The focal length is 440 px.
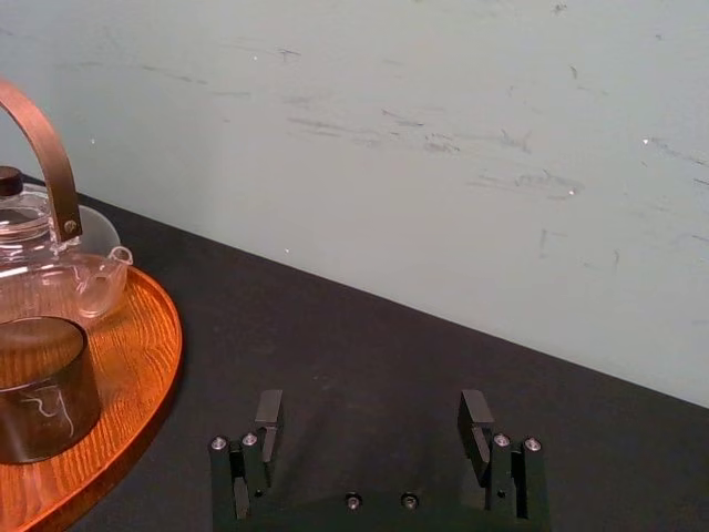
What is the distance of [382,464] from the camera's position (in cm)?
28.9

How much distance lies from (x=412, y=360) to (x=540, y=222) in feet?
0.548

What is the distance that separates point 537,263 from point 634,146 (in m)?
0.120

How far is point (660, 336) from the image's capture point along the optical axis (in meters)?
0.384

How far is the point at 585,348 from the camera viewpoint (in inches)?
16.29

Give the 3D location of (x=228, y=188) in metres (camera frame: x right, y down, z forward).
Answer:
(-0.147, -0.096, 0.499)

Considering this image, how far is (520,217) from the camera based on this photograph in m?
0.391

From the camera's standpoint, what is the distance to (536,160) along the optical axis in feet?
1.205

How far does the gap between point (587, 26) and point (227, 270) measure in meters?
0.392

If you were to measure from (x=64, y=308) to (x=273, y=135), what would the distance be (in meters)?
0.250

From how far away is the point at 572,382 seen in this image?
39.0 cm

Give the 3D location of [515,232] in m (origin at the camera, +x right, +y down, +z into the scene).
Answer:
(0.144, -0.037, 0.397)

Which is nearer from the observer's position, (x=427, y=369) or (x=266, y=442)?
(x=266, y=442)

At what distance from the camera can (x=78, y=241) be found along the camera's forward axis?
323mm

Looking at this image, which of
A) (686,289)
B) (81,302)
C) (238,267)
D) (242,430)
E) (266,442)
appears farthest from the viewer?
(238,267)

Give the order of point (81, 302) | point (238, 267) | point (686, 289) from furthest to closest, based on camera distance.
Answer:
point (238, 267) → point (686, 289) → point (81, 302)

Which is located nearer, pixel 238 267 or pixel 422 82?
pixel 422 82

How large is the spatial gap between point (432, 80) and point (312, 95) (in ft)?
0.383

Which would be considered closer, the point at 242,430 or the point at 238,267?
the point at 242,430

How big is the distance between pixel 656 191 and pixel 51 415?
44.7 cm

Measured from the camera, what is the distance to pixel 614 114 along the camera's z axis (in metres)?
0.334

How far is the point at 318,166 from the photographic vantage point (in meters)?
0.446

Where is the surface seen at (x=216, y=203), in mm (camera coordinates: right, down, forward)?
(-166, -82, 515)
